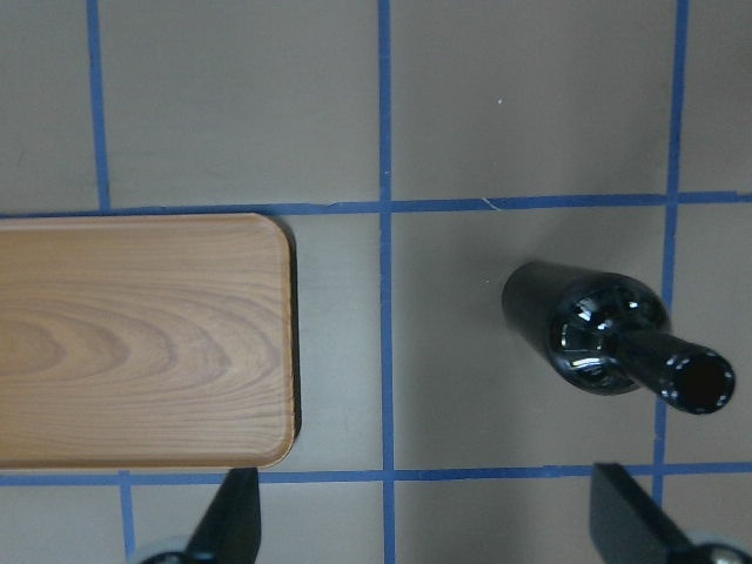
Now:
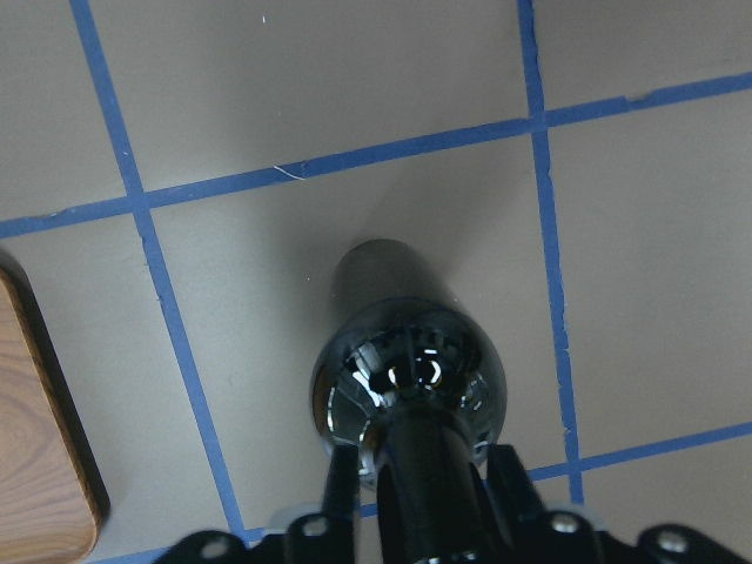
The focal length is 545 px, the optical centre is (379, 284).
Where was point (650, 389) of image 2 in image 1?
[728, 416]
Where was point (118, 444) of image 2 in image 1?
[320, 380]
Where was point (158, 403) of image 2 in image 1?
[358, 353]
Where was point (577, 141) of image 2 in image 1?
[697, 217]
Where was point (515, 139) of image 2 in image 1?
[653, 207]
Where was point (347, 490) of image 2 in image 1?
on the gripper
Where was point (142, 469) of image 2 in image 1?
[332, 403]
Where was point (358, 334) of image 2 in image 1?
[583, 290]
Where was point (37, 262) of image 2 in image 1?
[305, 235]
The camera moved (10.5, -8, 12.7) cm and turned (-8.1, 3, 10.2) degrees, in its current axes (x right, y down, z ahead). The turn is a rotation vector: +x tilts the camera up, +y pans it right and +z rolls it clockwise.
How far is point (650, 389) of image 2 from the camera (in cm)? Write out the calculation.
In image 1: (728, 416)
Lens distortion: small
Without the rotation = (728, 416) rotated by (8.1, -3, -10.2) degrees = (694, 276)
Shift in y = 276 - 389 = -113 px
Pixels from centre = 276 - 284 = -8 px
Depth = (focal length * move down - pixels from centre * move ahead) / shift = (545 * (-8) - (-8) * 12.7) / (-113) = (-4360 - (-101.6)) / (-113) = -4258.4 / (-113) = 37.7 cm
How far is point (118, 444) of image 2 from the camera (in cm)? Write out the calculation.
In image 1: (320, 380)
Lens distortion: small
Without the rotation = (320, 380) rotated by (8.1, -3, -10.2) degrees = (303, 314)
Shift in x = 303 - 118 = 185 px
Pixels from centre = 303 - 379 = -76 px
Depth = (focal length * move right - pixels from centre * move ahead) / shift = (545 * 10.5 - (-76) * 12.7) / 185 = (5722.5 - (-965.2)) / 185 = 6687.7 / 185 = 36.1 cm
